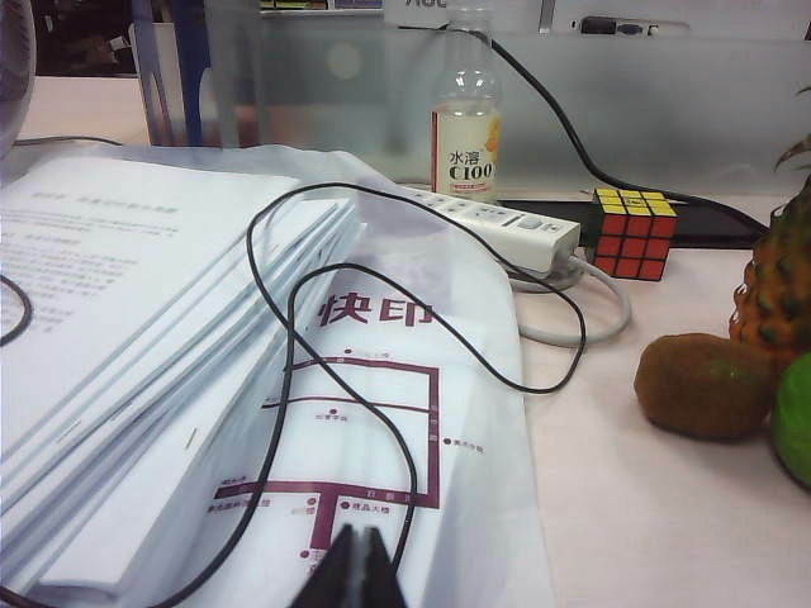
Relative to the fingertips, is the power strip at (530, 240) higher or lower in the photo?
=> Higher
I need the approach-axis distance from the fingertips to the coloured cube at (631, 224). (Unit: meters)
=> About 0.37 m
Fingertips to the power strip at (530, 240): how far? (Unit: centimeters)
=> About 38 cm
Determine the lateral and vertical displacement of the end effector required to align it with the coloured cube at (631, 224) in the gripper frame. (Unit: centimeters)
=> 18 cm to the right, 9 cm down
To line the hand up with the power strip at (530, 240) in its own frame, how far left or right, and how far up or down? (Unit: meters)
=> 0.10 m to the right, 0.09 m down
